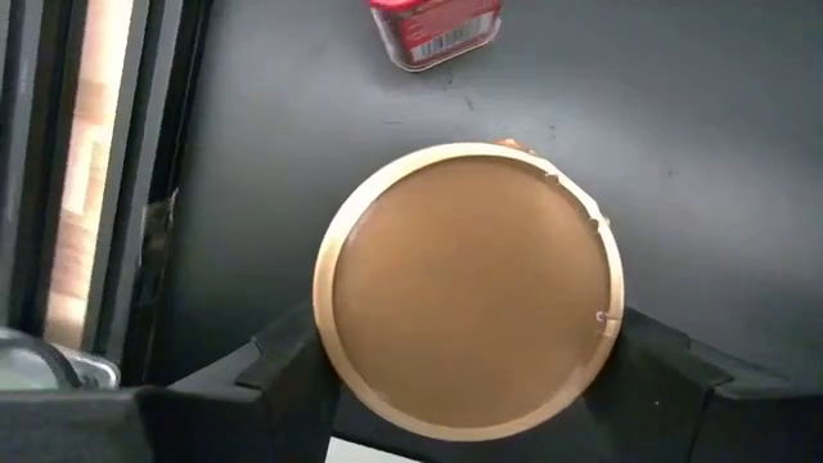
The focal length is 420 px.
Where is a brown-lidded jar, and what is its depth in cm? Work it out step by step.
Pixel: (470, 283)
Opposite edges: (313, 292), (624, 292)
Size in the image = 624 - 313 = 311 px
Physical size: about 6.2 cm
Depth = focal length * physical size / size in the image = 420 * 6.2 / 311 = 8.4 cm
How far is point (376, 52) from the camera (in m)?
0.174
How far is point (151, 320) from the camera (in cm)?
19.8
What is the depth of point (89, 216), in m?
0.197
